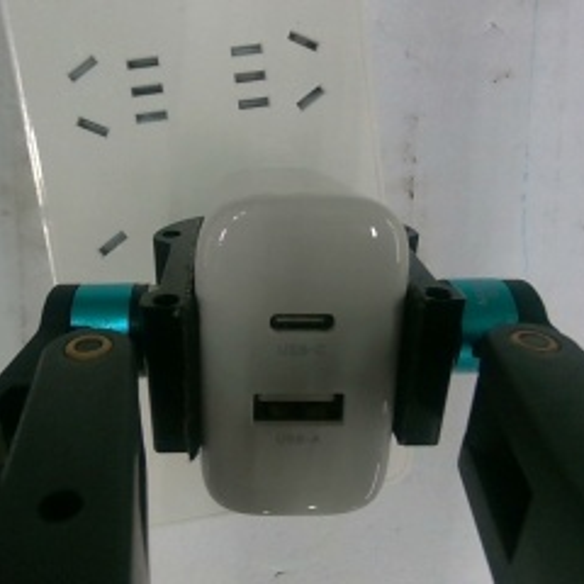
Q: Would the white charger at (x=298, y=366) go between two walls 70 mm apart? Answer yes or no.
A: Yes
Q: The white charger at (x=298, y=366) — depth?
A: Around 75 mm.
